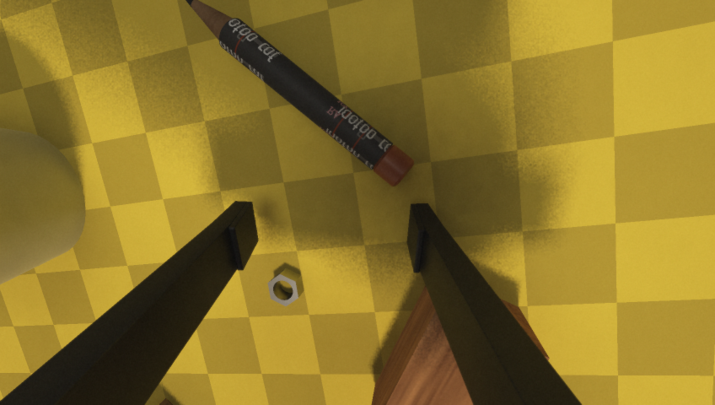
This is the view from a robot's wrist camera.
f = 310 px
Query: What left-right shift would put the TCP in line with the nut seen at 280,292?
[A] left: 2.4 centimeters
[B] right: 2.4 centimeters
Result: A
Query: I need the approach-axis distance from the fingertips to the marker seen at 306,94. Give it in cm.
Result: 1.3 centimeters
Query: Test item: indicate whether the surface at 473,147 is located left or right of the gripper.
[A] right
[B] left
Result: A
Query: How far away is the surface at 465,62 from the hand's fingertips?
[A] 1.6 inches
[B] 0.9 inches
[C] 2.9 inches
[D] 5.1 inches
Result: C
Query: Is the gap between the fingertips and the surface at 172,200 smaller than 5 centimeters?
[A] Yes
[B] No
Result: B
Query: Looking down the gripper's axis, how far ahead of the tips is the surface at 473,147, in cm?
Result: 0.9 centimeters
